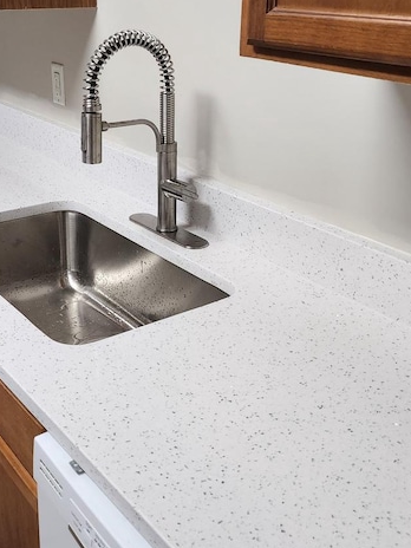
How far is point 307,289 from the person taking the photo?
1.28 meters

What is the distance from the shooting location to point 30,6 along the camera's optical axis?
5.26 ft

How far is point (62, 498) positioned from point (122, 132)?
1091 mm

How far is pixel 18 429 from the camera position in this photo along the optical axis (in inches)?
43.3

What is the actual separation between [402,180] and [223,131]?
456 mm

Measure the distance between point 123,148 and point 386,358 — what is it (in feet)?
3.17

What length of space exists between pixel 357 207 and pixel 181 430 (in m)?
0.55

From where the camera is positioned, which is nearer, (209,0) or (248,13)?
(248,13)

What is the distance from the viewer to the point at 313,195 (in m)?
1.30

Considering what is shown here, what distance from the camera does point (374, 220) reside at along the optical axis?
1204 millimetres

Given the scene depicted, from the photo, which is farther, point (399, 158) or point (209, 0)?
point (209, 0)

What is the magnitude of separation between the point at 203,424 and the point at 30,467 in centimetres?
36

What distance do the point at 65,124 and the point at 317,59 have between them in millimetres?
1271

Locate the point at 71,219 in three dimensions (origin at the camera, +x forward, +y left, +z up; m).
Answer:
(1.72, 0.34, 0.14)

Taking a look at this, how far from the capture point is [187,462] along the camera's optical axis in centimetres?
85

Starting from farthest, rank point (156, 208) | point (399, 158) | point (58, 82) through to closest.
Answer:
point (58, 82), point (156, 208), point (399, 158)

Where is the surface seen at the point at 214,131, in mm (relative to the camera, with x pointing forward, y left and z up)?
(1487, -19, 310)

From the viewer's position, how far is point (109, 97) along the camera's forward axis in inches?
70.0

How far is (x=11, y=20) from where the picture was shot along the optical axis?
2.09 meters

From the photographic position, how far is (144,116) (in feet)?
5.53

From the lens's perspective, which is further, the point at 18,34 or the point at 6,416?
the point at 18,34

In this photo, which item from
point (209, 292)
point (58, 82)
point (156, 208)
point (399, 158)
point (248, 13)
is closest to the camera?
point (248, 13)

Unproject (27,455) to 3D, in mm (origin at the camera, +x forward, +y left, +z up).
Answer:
(1098, 283, -287)
